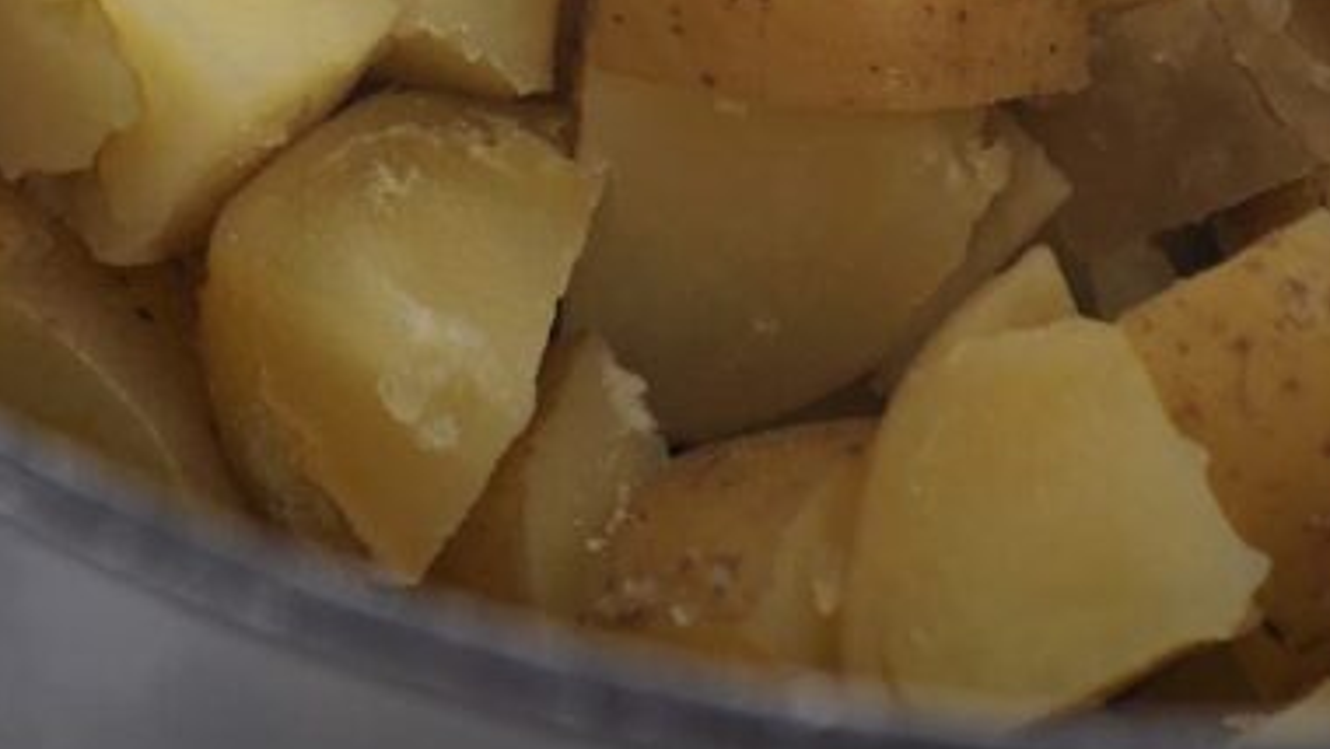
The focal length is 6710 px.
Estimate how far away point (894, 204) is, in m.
0.407
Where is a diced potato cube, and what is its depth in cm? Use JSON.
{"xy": [127, 22], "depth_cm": 39.7}
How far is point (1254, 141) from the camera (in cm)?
41.8
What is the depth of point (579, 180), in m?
0.402
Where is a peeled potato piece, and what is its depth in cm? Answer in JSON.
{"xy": [390, 313], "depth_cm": 39.0}
